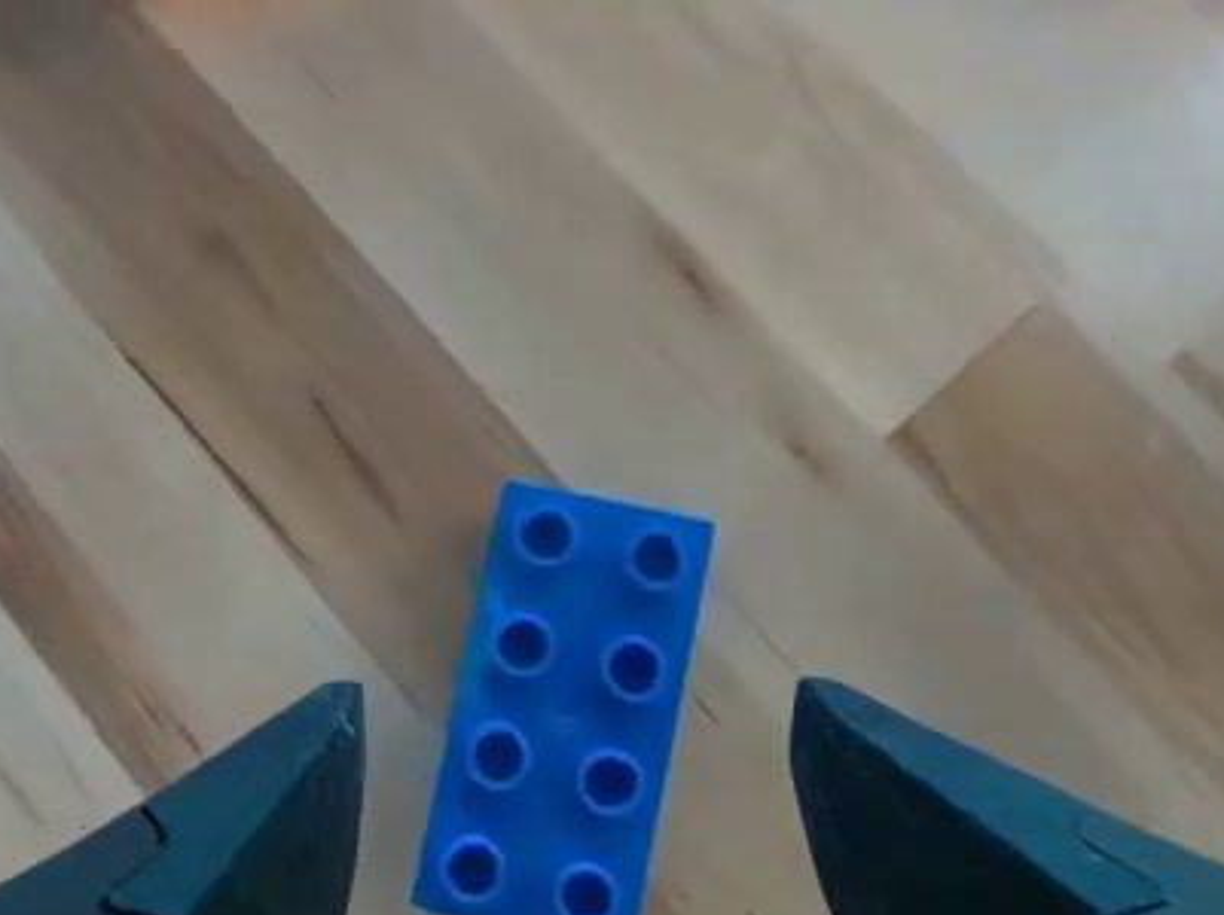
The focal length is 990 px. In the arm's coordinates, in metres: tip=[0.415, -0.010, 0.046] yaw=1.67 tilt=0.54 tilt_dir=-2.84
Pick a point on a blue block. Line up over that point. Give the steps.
Blue block: pixel (566, 718)
Spot straight below the gripper: (599, 718)
Error right in the picture ≈ -0.005 m
Error up in the picture ≈ 0.000 m
Picture right, in the arm's axes = (cos(yaw), sin(yaw)) = (cos(1.67), sin(1.67)) = (-0.099, 0.995)
Picture up, in the arm's axes = (-sin(yaw), cos(yaw)) = (-0.995, -0.099)
Move = error right * picture right + error up * picture up = -0.005 * (-0.099, 0.995) + 0.000 * (-0.995, -0.099) = (0.000, -0.005) m
Goal = tip + move = (0.415, -0.010) + (0.000, -0.005) = (0.415, -0.015) m
Length of the move = sqrt(0.000^2 + (-0.005)^2) = 0.005 m
Lined up already (within 0.02 m)? 0.005 < 0.02, so yes
